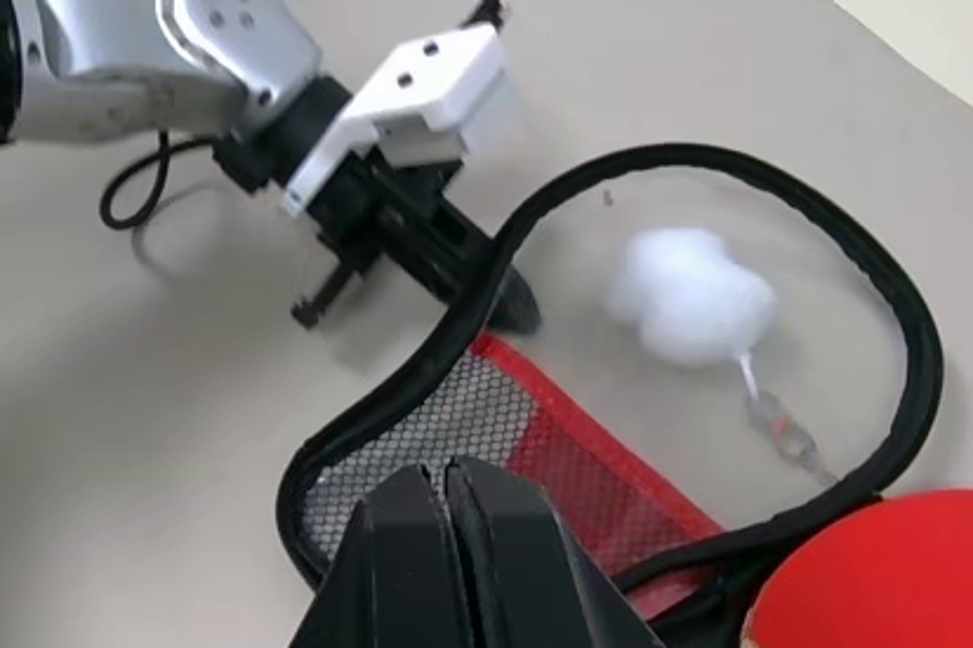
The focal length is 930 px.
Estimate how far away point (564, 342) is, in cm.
39.1
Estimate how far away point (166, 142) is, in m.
0.470
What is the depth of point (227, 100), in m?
0.345
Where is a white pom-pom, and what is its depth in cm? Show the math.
Pixel: (700, 309)
Opposite edges: (631, 240), (746, 355)
Size in pixels = sqrt((746 - 631)^2 + (355 - 240)^2) = 163 px
True size: about 6.6 cm
Distance from the camera = focal length * true size / size in pixels = 930 * 6.6 / 163 = 37.7 cm
